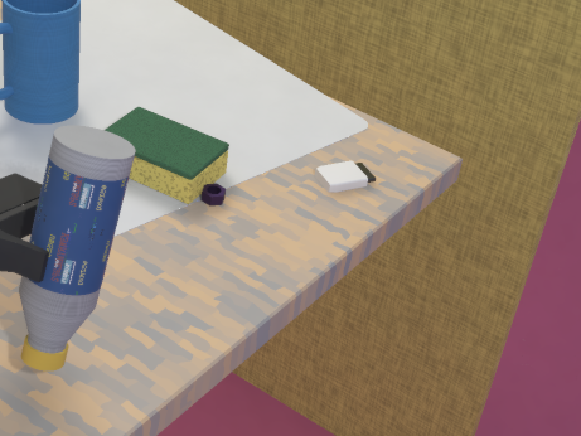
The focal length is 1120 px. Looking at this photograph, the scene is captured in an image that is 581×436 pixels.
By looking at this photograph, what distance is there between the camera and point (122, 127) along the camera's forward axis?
100.5 centimetres

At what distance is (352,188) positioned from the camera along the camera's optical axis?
1.030 meters

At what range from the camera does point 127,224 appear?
0.945 metres

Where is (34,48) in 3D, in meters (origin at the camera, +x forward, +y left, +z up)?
(1.004, 0.229, 0.152)

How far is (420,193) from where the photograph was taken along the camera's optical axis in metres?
1.045

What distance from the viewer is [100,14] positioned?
49.00 inches

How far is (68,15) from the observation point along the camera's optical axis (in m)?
1.000

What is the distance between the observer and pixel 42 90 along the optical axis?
1.030 m

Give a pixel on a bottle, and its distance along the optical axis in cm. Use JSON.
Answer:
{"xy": [72, 237], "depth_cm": 70.3}

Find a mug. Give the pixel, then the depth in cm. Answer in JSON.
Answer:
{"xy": [35, 52], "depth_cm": 100.6}

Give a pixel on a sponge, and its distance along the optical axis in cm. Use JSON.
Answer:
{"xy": [172, 154], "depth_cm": 98.1}

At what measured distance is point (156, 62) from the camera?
1.174m

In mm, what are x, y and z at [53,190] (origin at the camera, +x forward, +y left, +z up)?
(698, 148, 17)

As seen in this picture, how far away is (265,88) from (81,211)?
19.33 inches
